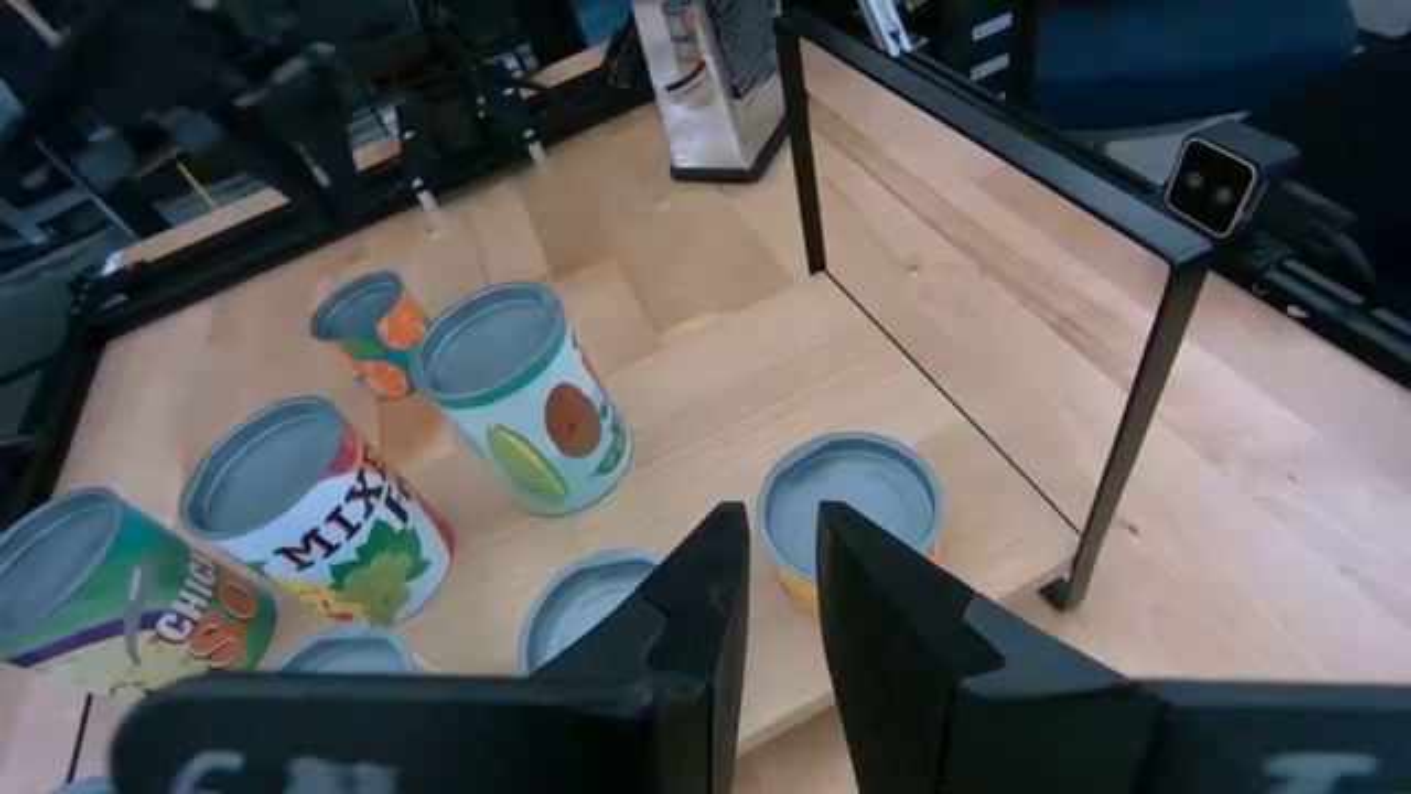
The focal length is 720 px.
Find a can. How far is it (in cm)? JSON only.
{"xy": [307, 512], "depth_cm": 25.2}
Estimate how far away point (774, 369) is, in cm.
34.9
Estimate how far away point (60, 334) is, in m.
0.599
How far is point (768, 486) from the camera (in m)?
0.263
